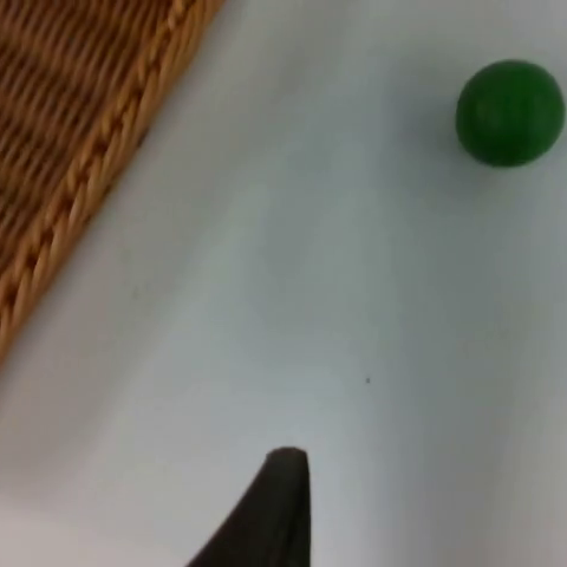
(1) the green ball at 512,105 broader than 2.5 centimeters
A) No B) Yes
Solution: B
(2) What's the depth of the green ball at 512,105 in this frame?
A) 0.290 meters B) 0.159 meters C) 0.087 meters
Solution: A
